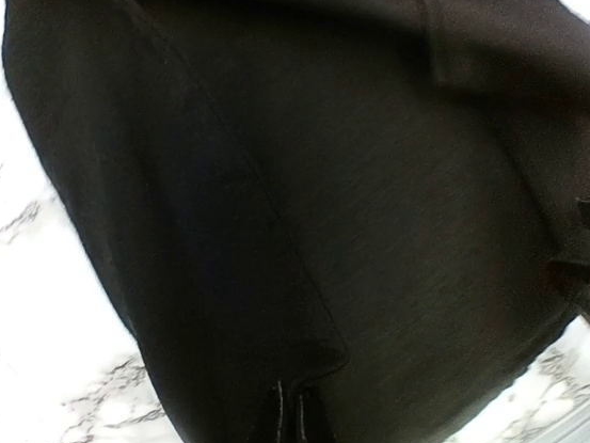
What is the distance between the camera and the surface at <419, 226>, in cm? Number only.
12.9
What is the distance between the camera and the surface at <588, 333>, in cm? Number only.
14.4
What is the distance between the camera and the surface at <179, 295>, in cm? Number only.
12.0
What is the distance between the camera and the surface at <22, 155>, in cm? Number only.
11.8
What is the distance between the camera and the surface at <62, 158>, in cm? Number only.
11.8
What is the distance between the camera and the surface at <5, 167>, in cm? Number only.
11.7
